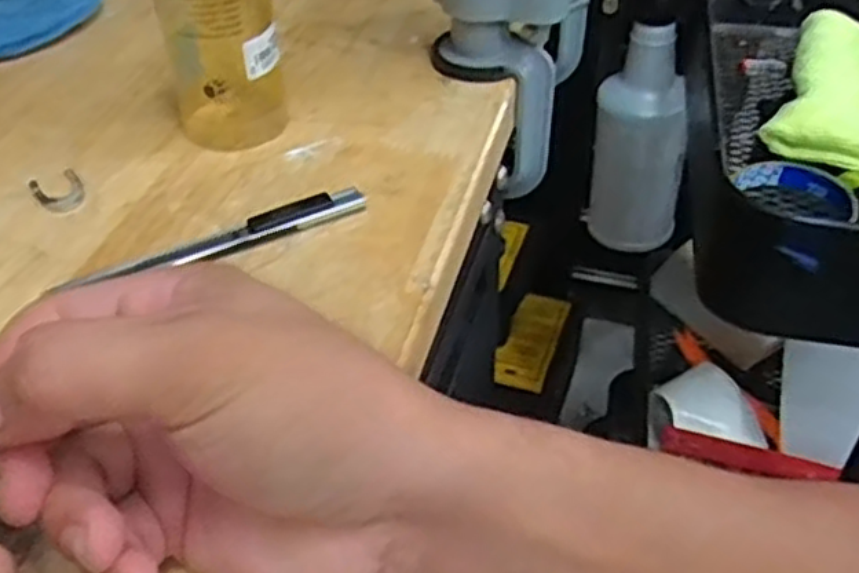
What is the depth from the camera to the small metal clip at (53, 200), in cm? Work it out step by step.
Edge pixels: (34, 200), (85, 186)
True size parallel to the image plane ≈ 2.3 cm
Size in pixels = √((85 − 34)² + (200 − 186)²) = 53 px
Focal length ≈ 880 px
Distance from the camera = focal length × true size ÷ size in pixels = 880 × 2.3 ÷ 53 = 38.2 cm
